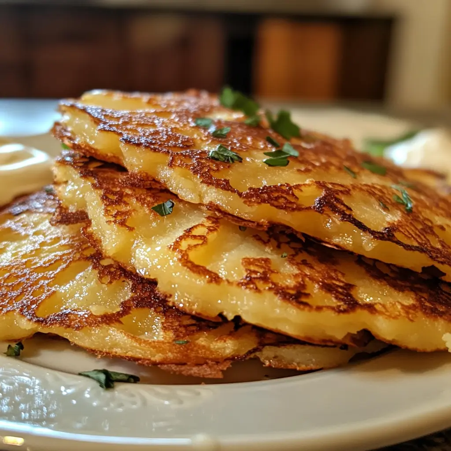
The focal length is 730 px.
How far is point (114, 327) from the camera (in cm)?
18.9
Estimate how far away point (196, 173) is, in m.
0.20
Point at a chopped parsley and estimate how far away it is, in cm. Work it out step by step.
Location: (109, 377)
Endpoints: (78, 374), (138, 380)
Size in pixels = sqrt((138 - 78)^2 + (380 - 374)^2) = 60 px
True size ≈ 1.5 cm
Distance = focal length * true size / size in pixels = 730 * 1.5 / 60 = 18.2 cm
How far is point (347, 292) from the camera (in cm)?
18.8
